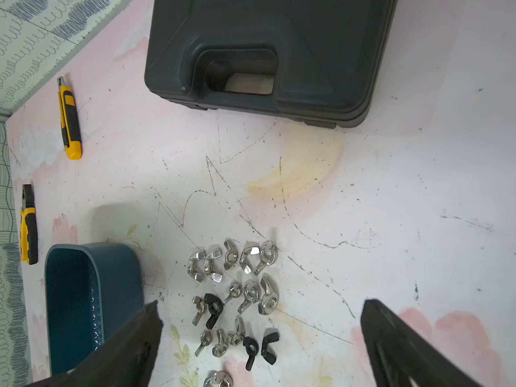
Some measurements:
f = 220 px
> How far am I from the storage box seen at <114, 278>, measured at the fingertips? Use centimetres.
29.4 centimetres
> In this image, is the nuts seen at <235, 294> less than 10 centimetres from the tips of the fingers? True or false?
false
